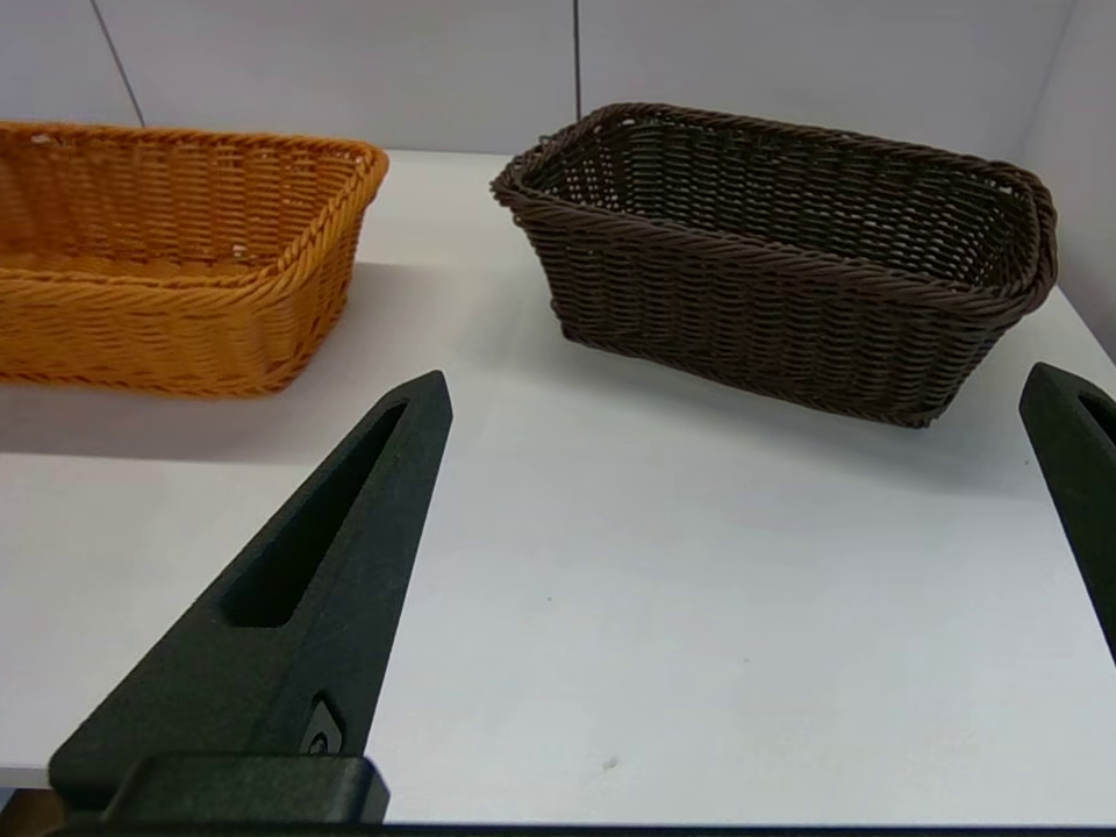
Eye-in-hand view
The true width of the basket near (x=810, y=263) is 10.1 inches.
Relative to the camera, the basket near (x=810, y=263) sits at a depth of 13.4 inches.
